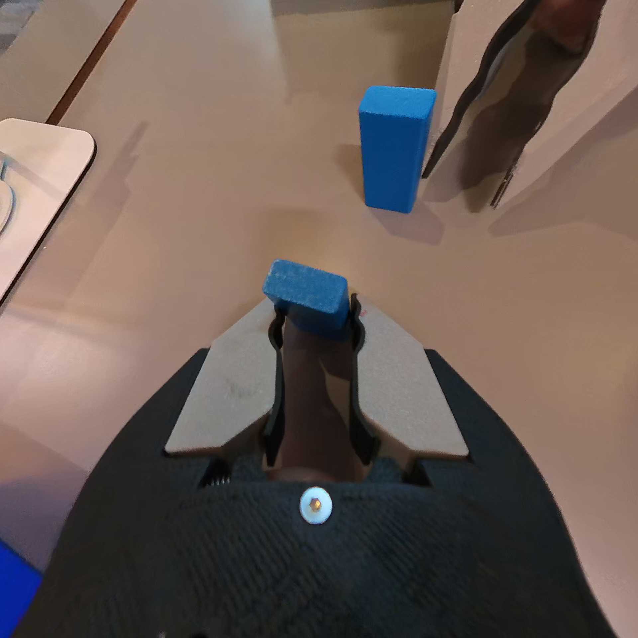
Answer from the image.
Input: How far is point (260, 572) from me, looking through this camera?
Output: Estimated at 4.2 cm.
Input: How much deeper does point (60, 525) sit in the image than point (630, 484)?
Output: Estimated 4.7 cm.
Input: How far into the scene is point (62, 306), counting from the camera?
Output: Around 20.2 cm.
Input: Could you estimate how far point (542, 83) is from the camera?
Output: It's roughly 16.6 cm from the lens.
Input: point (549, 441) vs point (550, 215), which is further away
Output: My answer is point (550, 215).
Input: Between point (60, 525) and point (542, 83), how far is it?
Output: 39.4 cm
